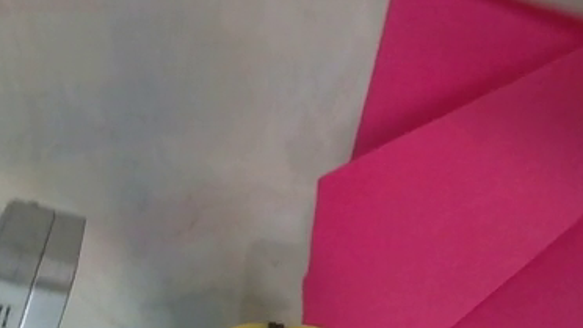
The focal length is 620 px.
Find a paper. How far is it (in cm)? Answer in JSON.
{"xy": [434, 218], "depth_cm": 15.4}
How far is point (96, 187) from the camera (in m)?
0.301
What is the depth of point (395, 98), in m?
0.165
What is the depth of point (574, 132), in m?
0.128
